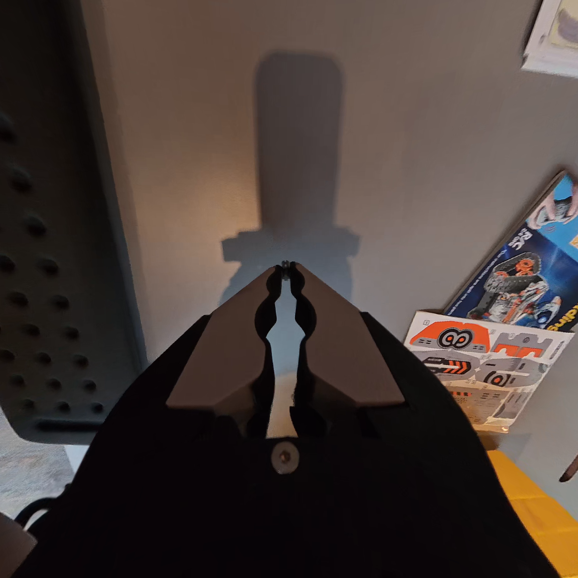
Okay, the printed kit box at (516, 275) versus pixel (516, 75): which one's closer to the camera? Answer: pixel (516, 75)
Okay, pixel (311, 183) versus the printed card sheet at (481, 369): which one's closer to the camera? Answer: pixel (311, 183)
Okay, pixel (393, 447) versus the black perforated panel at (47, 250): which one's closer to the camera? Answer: pixel (393, 447)
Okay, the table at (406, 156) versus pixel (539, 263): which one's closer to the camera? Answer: table at (406, 156)
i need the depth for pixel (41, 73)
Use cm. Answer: 10.7
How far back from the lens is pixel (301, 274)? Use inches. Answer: 4.8
